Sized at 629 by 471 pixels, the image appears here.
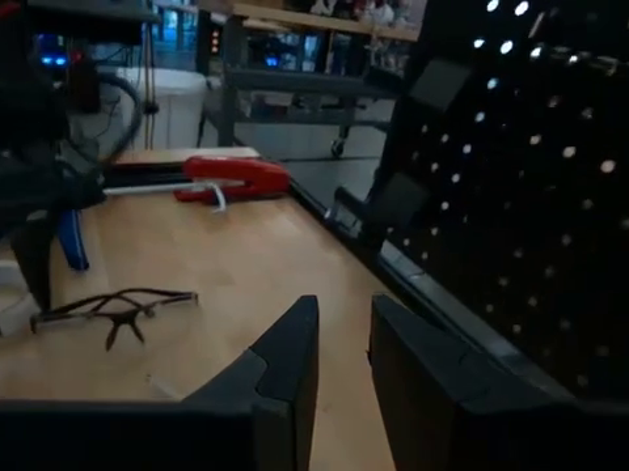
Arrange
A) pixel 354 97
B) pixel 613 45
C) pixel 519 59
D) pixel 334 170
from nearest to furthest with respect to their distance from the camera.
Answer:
1. pixel 613 45
2. pixel 519 59
3. pixel 354 97
4. pixel 334 170

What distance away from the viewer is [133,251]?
0.496 metres

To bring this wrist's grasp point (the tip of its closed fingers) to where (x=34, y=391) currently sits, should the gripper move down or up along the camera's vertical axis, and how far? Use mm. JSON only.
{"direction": "down", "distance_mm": 100}

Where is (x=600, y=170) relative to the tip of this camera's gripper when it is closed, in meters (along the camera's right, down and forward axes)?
(0.210, -0.069, 0.219)

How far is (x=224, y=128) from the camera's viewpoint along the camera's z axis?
88.05 inches

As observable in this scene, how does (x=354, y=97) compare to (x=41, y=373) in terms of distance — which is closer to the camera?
(x=41, y=373)

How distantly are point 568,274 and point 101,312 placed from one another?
0.418 meters

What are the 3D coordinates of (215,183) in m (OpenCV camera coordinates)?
(-0.146, -0.076, 0.628)

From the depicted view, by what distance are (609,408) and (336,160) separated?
11.180 ft

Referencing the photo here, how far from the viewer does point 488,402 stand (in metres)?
0.057

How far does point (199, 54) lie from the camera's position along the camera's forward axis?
2.388 meters

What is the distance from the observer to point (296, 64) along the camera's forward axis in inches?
109.85

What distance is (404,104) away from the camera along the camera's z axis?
0.493m

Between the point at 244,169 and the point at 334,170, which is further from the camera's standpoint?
the point at 334,170

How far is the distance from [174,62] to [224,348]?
275.0 cm

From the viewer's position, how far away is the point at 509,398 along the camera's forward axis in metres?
0.058

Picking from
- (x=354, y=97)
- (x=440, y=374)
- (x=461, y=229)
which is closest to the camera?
(x=440, y=374)

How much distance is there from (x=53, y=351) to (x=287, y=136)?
2768mm

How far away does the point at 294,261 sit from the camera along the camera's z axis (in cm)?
53.8

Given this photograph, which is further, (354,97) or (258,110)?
(354,97)

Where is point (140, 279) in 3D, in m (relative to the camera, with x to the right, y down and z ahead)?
(-0.187, 0.047, 0.454)

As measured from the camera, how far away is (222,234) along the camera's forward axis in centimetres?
56.2

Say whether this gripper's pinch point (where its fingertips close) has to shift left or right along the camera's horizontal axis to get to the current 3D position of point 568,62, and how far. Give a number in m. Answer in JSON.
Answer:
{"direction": "right", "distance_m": 0.193}

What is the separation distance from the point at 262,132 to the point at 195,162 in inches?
89.53

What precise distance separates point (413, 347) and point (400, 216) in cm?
42.8

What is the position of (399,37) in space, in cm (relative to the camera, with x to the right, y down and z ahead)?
(48.6, -114.5, 247.3)

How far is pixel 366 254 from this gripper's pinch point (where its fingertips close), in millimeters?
450
